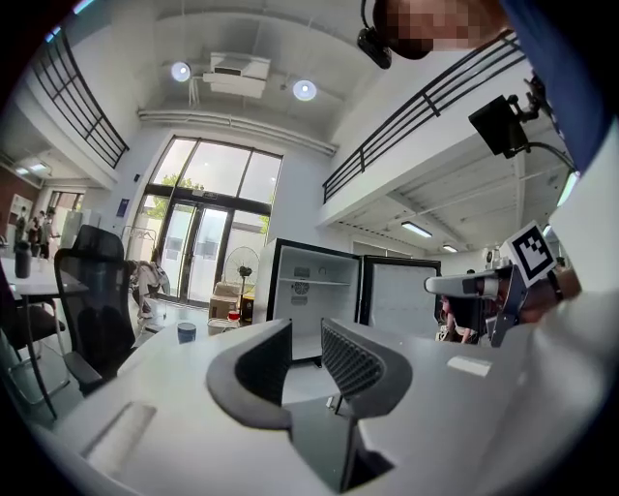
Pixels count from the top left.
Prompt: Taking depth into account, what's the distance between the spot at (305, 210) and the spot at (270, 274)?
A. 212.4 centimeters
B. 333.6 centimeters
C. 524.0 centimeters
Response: B

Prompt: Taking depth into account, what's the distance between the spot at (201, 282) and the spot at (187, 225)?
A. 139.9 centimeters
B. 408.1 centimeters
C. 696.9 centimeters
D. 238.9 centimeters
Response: A

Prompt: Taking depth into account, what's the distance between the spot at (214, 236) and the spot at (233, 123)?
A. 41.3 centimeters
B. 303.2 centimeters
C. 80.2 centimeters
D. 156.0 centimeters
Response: B

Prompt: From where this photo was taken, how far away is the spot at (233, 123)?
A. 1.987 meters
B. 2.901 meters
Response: B

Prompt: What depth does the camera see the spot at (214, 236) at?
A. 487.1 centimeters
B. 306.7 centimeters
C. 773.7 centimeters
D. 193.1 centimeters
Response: B

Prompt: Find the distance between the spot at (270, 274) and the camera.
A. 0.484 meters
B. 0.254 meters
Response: A

